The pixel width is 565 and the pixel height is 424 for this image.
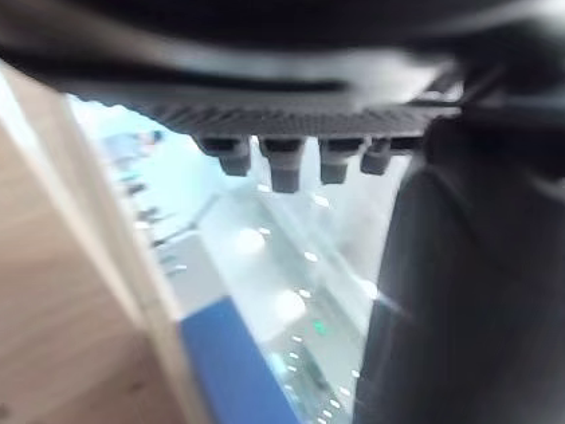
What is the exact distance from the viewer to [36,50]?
53mm

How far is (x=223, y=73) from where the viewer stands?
0.185 ft

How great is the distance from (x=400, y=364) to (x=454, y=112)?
0.043 m

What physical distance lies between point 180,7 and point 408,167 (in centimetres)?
4.2

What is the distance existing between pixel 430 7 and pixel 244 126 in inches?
1.71

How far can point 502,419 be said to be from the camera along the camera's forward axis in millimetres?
57

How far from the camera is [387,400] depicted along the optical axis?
7.2 cm

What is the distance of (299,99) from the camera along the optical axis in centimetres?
6.2

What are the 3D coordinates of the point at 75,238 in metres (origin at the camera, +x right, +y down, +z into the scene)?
(-0.090, 0.012, 0.187)

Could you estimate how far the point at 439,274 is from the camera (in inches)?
2.29

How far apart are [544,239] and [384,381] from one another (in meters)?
0.040

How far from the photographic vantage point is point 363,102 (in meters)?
0.061

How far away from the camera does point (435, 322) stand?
60mm

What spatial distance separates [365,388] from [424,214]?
40 mm

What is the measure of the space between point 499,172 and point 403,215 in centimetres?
1.9

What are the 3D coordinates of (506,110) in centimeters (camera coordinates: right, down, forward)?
(2.9, -1.3, 5.0)

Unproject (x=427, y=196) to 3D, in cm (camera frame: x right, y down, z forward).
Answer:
(2.2, -0.2, 6.0)

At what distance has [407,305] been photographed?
0.214 feet
